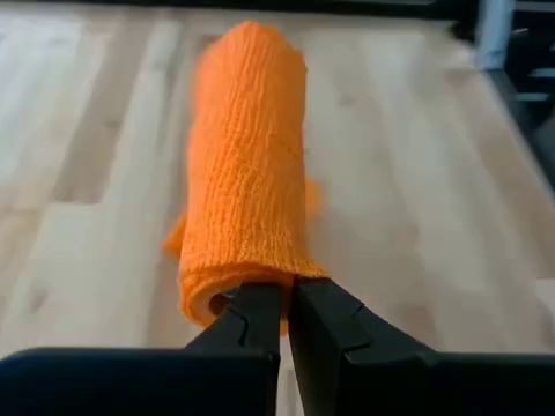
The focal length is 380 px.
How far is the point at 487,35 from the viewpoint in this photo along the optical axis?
477mm

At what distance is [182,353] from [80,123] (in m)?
0.387

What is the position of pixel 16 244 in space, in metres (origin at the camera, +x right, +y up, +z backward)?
(-0.207, -0.029, -0.277)

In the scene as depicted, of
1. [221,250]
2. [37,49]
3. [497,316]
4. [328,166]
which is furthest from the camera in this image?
[37,49]

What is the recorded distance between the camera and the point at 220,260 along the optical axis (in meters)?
0.092

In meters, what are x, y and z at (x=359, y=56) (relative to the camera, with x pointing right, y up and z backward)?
(0.098, 0.185, -0.467)

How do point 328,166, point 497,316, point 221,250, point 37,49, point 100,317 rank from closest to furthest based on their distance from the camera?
point 221,250
point 100,317
point 497,316
point 328,166
point 37,49

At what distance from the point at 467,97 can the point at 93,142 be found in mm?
405

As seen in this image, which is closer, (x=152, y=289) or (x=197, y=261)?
(x=197, y=261)

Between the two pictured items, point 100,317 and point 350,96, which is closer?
point 100,317

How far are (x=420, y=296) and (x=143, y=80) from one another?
13.70 inches

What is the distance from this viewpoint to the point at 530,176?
38.0 centimetres

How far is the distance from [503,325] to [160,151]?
31.5 cm

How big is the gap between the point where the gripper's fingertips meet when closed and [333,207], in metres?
0.229

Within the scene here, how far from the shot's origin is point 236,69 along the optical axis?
0.132 meters

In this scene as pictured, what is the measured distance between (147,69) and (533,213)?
41.3 cm

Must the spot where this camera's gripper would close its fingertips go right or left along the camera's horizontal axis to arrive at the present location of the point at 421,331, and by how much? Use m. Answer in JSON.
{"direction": "right", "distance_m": 0.103}

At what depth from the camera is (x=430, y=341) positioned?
276mm

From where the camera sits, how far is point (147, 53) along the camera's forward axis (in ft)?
1.414

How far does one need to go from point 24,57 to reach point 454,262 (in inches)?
19.53

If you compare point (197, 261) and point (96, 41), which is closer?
point (197, 261)

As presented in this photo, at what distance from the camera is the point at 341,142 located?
0.379 metres

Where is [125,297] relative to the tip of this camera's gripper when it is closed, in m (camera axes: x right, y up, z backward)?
(-0.111, -0.046, -0.155)

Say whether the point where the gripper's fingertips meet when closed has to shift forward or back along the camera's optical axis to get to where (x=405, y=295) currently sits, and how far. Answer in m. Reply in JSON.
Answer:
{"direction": "forward", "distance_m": 0.184}

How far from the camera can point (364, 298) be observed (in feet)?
0.945

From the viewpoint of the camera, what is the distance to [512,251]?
1.075 ft

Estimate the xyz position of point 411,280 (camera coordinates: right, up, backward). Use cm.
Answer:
(10.3, -5.6, -30.2)
